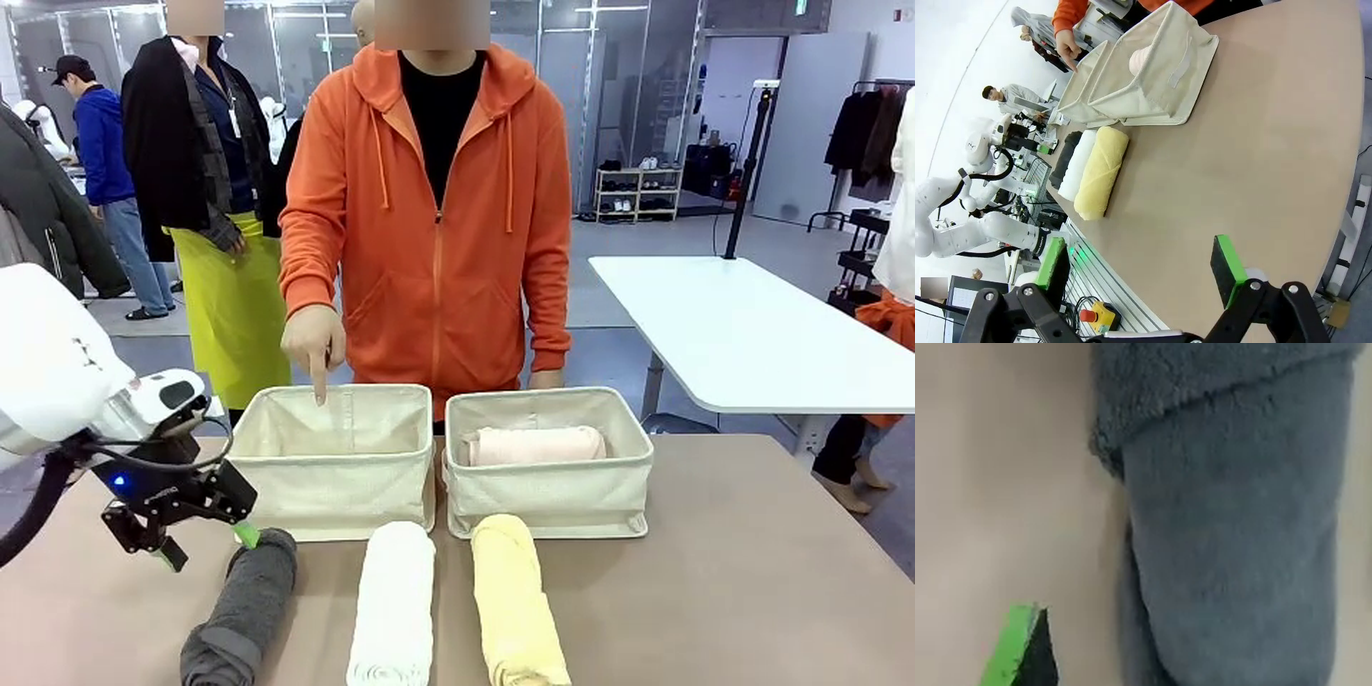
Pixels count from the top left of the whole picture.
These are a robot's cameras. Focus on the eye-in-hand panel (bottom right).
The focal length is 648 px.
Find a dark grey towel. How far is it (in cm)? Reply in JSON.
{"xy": [1224, 479], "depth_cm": 17.5}
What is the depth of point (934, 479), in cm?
21.2
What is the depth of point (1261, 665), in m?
0.197
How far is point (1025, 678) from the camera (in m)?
0.122
